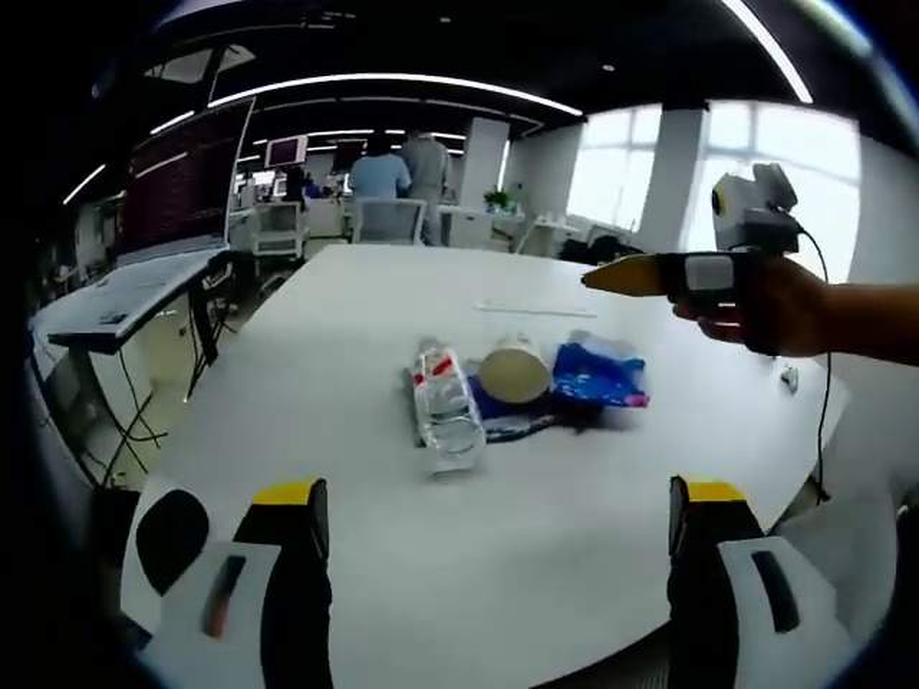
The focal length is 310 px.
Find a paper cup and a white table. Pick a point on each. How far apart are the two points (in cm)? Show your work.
Paper cup: at (514, 373), depth ≈ 32.3 cm
White table: at (330, 330), depth ≈ 43.7 cm
Gap across the image ≈ 28.5 cm
Depth gap = 43.7 - 32.3 = 11.4 cm
Straight-line distance = √(gap across the image² + depth gap²) = √(28.5² + 11.4²) = 30.7 cm
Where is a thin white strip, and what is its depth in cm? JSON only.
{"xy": [524, 307], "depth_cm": 64.7}
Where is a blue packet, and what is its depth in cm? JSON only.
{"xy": [600, 376], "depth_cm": 36.5}
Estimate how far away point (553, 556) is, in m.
0.196
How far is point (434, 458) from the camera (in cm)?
26.9
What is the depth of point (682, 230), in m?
2.362
